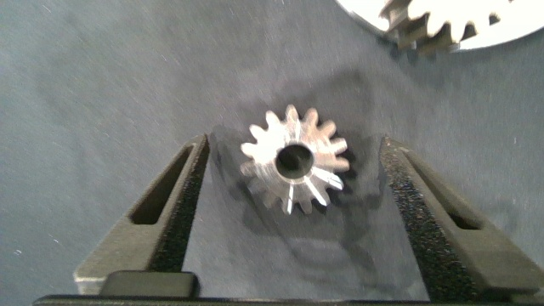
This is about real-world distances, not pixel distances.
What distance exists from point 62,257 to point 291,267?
0.126m

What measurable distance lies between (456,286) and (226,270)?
109 mm

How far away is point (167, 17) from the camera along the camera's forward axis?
0.130 m

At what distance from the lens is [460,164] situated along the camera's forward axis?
0.134m

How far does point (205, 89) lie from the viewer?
134 mm

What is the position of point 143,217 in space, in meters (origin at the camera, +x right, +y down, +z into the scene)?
(-0.038, 0.019, 0.081)

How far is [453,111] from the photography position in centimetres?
13.0

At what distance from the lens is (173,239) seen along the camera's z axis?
0.078m

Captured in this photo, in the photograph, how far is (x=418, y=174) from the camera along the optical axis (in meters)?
0.096

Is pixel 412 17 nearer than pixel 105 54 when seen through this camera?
Yes

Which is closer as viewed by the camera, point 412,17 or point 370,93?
point 412,17

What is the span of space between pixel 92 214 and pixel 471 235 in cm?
16.6

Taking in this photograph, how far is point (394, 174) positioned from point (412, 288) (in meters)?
0.077

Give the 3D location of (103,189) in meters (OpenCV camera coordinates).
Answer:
(-0.088, 0.020, 0.143)

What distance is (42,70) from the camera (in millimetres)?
136

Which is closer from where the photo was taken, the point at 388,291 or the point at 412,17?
the point at 412,17

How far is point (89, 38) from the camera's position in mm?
133

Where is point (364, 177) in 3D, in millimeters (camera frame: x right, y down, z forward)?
(46, 12, 136)

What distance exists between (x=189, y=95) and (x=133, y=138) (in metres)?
0.036

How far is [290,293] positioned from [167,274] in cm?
10.4

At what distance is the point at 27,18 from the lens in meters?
0.133
